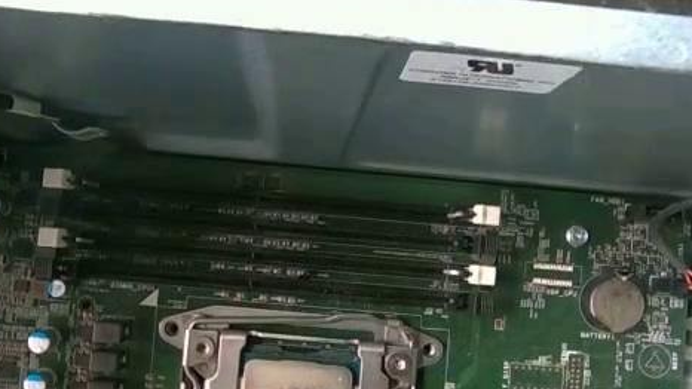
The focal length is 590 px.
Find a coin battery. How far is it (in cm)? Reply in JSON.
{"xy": [612, 302], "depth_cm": 21.2}
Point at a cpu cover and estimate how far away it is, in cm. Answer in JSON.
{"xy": [284, 330], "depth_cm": 21.3}
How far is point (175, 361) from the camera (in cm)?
21.3
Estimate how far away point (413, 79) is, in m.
0.117
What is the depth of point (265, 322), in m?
0.212
